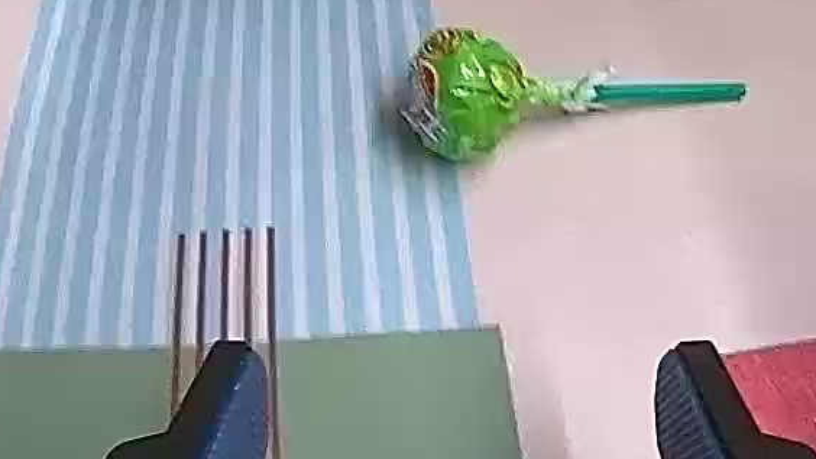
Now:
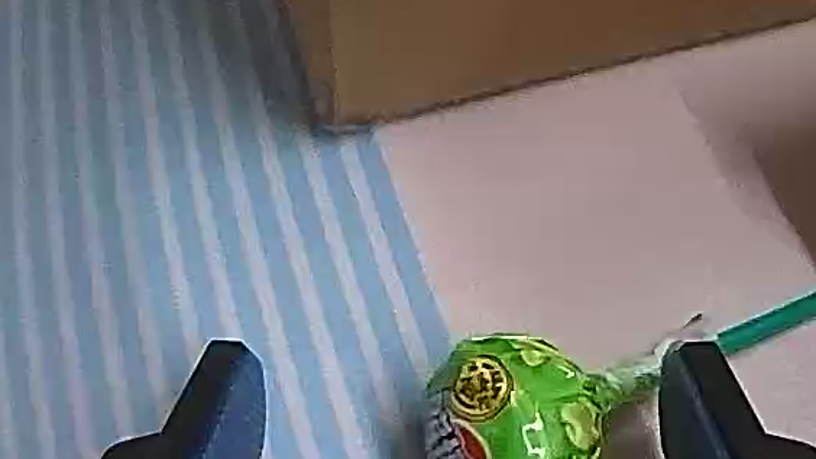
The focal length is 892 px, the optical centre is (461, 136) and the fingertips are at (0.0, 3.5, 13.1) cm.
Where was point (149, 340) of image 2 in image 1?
[237, 44]
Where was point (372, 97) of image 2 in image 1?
out of view
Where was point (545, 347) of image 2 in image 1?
[491, 39]
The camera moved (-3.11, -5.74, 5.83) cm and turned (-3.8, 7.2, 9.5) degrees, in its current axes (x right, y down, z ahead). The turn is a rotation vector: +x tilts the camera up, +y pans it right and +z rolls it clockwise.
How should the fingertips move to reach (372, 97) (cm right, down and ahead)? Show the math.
Same point in image 1: out of view, so can't triangulate
Estimated depth ≈ 14.6 cm
Right of the camera = (x - centre x) · depth / focal length = (372 - 461) · 14.6 / 892 = -1.5 cm
Down from the camera = (y - centre y) · depth / focal length = (97 - 136) · 14.6 / 892 = -0.6 cm
From the fingertips = (right, down, depth) - fingertips = (-1.5, -0.6, 14.6) - (0.0, 3.5, 13.1) = (-1.5, -4.1, 1.5) cm
Between the fingers? no
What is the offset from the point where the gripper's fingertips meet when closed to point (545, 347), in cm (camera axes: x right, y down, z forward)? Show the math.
Same point in image 1: (491, 39)
Lens distortion: small
With the camera's turn undone = (491, 39) rotated by (3.8, -7.2, -9.5) degrees = (357, -16)
Parallax in y = -16 - 347 = -363 px
Pixels from centre = -16 - 136 = -152 px
Depth = (focal length · move down - pixels from centre · move ahead) / parallax = (892 · (-5.74) - (-152) · 5.83) / (-363) = (-5120.08 - (-886.16)) / (-363) = -4233.92 / (-363) = 11.7 cm
Right of the camera = (x - centre x) · depth / focal length = (545 - 461) · 11.7 / 892 = 1.1 cm
Down from the camera = (y - centre y) · depth / focal length = (347 - 136) · 11.7 / 892 = 2.8 cm
From the fingertips = (right, down, depth) - fingertips = (1.1, 2.8, 11.7) - (0.0, 3.5, 13.1) = (1.1, -0.7, -1.4) cm
Between the fingers? yes
